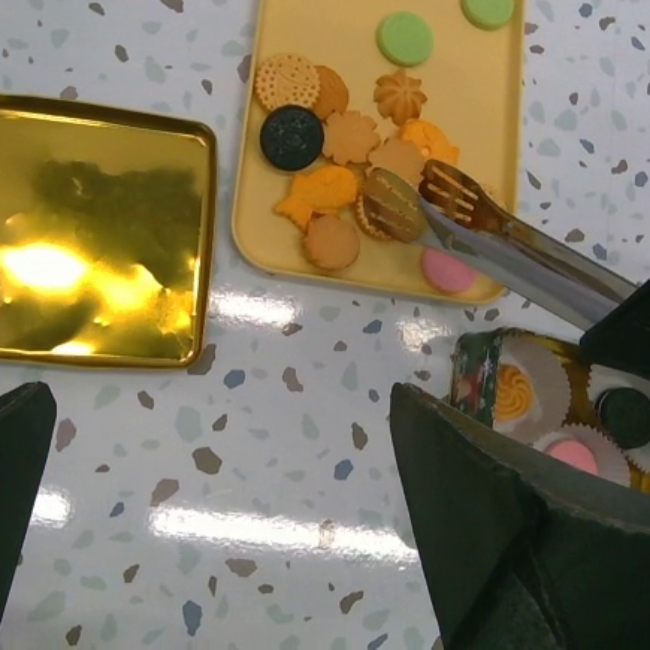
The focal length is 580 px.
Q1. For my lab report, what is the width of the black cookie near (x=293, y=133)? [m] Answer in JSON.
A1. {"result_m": 0.044}

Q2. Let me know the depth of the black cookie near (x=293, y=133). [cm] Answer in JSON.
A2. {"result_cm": 40.9}

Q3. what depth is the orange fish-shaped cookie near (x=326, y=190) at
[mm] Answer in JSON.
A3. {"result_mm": 412}

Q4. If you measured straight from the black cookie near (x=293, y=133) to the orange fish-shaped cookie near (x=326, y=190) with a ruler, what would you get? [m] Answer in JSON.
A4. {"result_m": 0.046}

